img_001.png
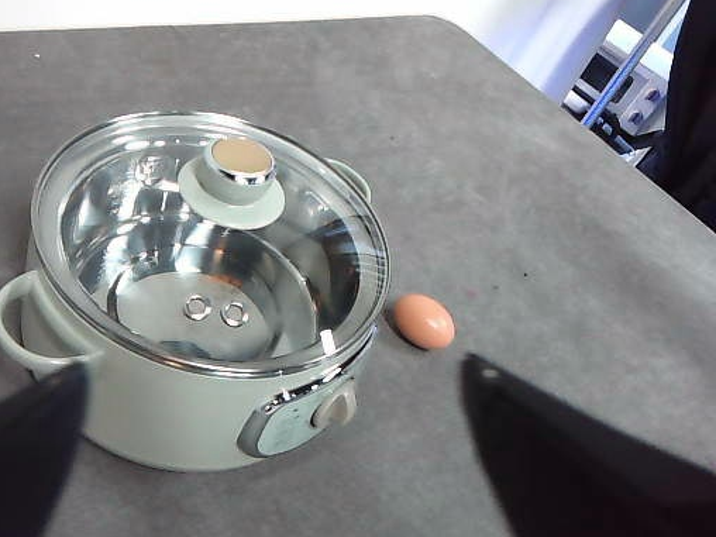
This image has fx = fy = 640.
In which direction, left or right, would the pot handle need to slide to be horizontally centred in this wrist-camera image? Right.
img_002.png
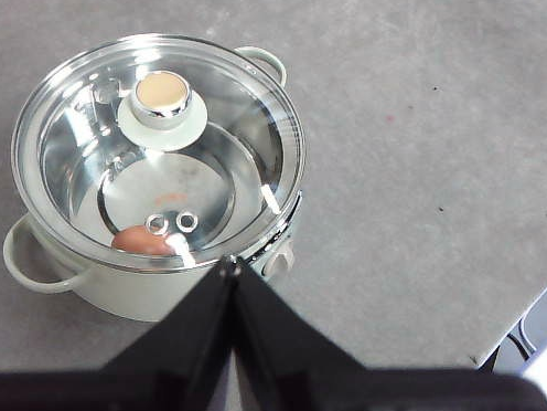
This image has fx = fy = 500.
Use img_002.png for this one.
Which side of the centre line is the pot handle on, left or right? Left.
